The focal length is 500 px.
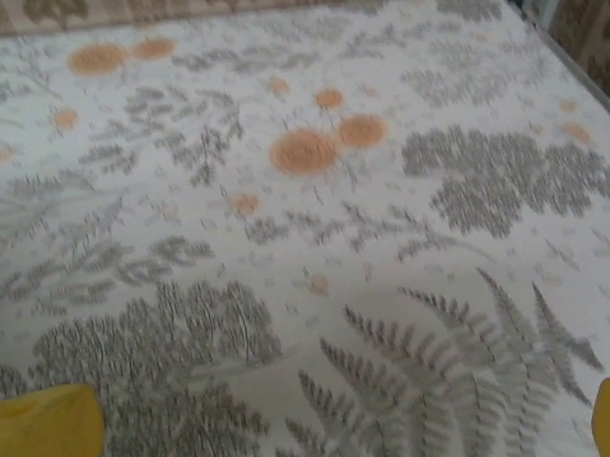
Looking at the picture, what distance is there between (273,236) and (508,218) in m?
0.130

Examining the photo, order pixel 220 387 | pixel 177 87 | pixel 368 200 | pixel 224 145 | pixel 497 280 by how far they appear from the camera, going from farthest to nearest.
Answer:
pixel 177 87 > pixel 224 145 > pixel 368 200 > pixel 497 280 > pixel 220 387

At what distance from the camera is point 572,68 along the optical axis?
1.194ft

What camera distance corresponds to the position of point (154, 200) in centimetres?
28.2

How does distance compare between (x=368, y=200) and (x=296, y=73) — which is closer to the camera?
(x=368, y=200)

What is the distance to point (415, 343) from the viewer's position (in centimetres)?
22.6

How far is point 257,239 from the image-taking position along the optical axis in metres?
0.263

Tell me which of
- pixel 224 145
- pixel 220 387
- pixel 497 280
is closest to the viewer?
pixel 220 387

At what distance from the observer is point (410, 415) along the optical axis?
0.675ft

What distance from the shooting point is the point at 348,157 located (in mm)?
300

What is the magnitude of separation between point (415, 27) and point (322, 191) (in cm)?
19.5

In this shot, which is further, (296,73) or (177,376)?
(296,73)

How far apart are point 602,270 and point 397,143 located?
13.7cm

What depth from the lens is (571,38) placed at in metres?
0.437

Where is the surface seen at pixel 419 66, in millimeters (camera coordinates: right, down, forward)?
(84, -119, 358)

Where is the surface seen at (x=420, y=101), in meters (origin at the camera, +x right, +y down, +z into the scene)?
(0.079, -0.087, 0.333)

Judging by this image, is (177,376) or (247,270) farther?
(247,270)

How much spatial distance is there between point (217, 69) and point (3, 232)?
17.3 centimetres

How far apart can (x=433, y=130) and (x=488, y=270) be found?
4.25 inches

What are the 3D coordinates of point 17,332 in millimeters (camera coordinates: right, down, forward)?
(-130, 47, 235)

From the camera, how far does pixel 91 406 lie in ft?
0.313

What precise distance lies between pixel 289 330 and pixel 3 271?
0.146 meters

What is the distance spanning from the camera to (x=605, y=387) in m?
0.088
